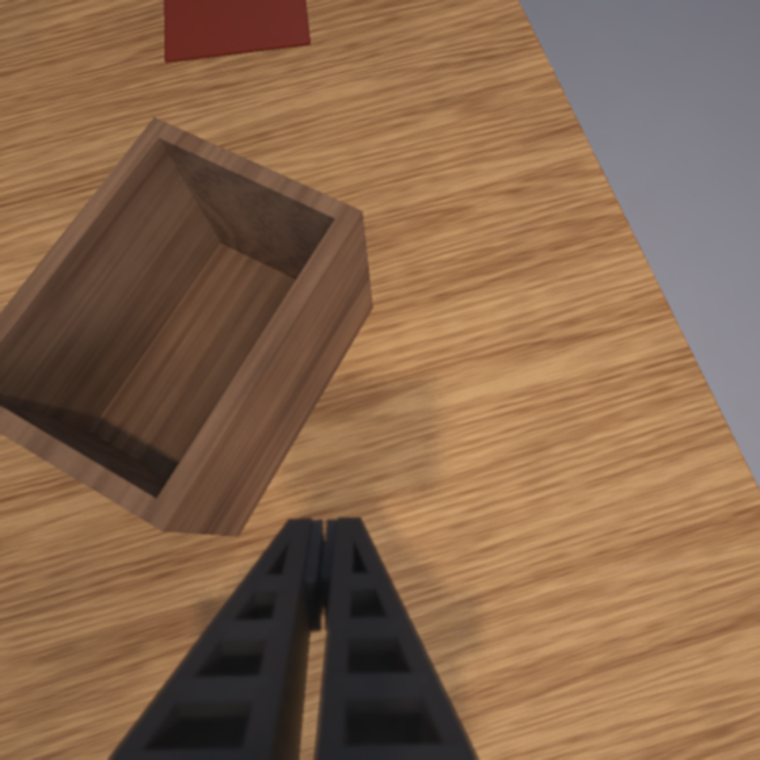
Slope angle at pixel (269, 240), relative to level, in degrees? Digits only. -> 90
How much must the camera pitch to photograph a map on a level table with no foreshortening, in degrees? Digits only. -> 17
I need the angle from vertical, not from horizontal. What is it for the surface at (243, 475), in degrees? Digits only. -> 0
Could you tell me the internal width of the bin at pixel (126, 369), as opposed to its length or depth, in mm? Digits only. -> 73
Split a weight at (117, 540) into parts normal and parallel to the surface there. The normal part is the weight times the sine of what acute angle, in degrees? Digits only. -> 90
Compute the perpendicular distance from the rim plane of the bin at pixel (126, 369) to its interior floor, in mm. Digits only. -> 71
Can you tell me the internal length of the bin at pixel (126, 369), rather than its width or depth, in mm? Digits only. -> 104
